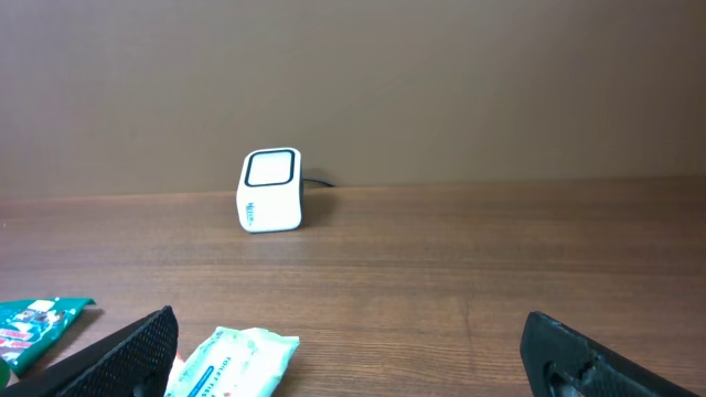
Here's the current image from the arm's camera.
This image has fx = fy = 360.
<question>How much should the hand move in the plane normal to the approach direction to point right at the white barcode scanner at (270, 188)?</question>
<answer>Left: 11.5 cm / down: 12.8 cm</answer>
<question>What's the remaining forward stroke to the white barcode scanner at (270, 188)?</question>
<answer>39.5 cm</answer>
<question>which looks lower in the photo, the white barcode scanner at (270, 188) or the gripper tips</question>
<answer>The gripper tips</answer>
